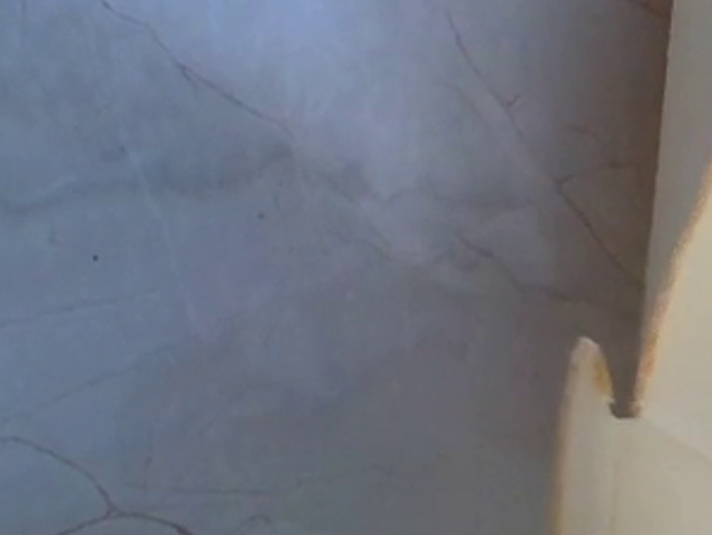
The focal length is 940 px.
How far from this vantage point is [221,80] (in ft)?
0.364

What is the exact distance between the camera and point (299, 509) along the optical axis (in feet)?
0.369

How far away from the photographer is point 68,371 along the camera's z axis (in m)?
0.097

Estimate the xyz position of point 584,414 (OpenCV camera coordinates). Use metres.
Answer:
(0.032, 0.021, 0.134)

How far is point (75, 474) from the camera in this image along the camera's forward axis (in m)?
0.097

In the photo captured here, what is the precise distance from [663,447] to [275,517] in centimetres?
6.6

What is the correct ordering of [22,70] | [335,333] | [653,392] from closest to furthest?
[22,70] < [335,333] < [653,392]

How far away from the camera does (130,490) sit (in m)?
0.100

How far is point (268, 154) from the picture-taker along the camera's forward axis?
0.114 m

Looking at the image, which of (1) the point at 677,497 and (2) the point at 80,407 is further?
(1) the point at 677,497

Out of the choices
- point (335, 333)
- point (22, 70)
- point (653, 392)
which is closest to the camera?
point (22, 70)

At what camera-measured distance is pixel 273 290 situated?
113 mm

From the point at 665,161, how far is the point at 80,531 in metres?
0.105

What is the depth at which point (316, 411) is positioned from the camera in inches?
4.53

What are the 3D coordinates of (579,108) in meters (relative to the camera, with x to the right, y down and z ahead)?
(0.034, -0.024, 0.148)

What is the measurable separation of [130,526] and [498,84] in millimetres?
80

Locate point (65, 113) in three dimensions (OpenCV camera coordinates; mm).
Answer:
(-31, -16, 100)

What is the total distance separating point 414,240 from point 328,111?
2.1 cm

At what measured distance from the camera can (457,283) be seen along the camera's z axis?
5.13 inches

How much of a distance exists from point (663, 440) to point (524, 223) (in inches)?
1.59

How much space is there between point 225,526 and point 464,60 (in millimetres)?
72

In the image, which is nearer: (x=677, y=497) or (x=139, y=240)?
(x=139, y=240)

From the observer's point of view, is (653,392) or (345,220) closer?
(345,220)
